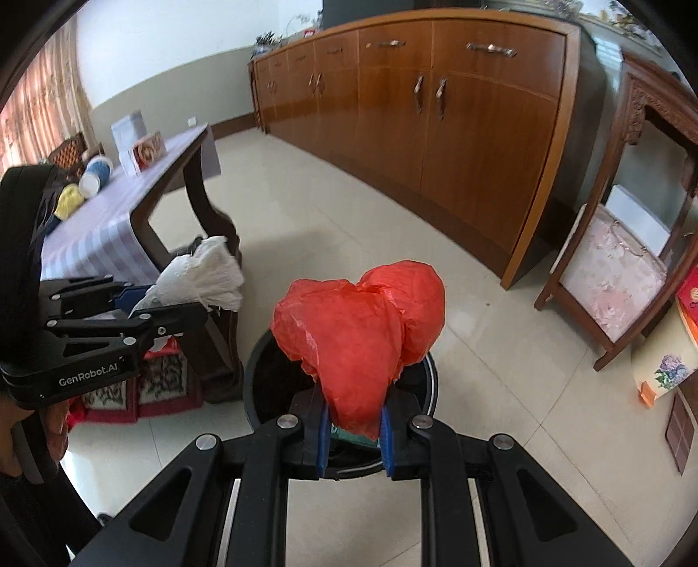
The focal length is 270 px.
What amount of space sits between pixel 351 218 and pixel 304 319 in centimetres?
90.5

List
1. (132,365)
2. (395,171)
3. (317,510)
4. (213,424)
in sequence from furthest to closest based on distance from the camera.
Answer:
(395,171)
(213,424)
(317,510)
(132,365)

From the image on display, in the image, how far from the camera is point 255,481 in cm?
5.3

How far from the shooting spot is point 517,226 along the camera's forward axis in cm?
59.2

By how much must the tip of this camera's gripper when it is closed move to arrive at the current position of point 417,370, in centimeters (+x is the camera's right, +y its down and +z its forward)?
(8.8, 5.9, 22.2)

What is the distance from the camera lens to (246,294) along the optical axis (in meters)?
0.732

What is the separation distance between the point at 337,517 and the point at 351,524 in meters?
0.031

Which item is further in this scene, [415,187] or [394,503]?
[415,187]

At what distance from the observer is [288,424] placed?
0.078 meters

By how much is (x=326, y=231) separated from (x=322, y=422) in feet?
2.883

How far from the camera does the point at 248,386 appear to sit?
0.305m

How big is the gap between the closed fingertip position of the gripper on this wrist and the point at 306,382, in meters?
0.375

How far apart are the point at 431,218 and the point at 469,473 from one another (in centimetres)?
92.9

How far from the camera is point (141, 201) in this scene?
0.216 meters

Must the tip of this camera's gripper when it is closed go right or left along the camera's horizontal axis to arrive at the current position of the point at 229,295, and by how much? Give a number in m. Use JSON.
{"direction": "left", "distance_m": 0.083}

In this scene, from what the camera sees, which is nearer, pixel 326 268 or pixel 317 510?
pixel 317 510

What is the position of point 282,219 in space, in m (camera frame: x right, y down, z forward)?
(-0.273, -0.319, 0.987)

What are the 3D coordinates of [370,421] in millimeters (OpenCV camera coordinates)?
(7, 47, 97)

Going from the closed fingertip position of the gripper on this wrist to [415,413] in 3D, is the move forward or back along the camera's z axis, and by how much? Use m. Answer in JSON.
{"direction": "back", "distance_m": 0.042}

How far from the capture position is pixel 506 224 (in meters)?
0.623

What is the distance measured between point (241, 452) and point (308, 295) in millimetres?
74

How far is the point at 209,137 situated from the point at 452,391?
869mm

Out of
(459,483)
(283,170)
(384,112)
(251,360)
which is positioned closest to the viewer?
(459,483)

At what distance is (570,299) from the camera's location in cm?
55.4

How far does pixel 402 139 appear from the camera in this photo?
79.4cm

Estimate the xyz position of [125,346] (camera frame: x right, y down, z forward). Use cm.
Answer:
(-9.9, 2.0, 8.4)

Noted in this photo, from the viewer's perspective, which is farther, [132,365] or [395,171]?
[395,171]
